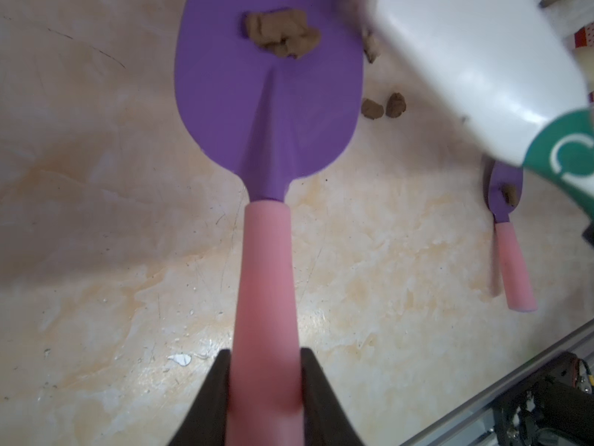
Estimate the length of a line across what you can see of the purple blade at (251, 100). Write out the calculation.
True size ≈ 7.1 cm
Edge pixels: (176, 100), (360, 100)
Apparent size = 360 - 176 = 184 px
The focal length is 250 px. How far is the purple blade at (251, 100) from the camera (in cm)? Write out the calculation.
Distance = focal length · true size / apparent size = 250 · 7.1 / 184 = 9.6 cm
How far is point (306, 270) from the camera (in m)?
0.232
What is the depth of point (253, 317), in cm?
7.8
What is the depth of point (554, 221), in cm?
39.1
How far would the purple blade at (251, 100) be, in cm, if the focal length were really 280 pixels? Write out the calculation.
Distance = focal length · true size / apparent size = 280 · 7.1 / 184 = 10.8 cm
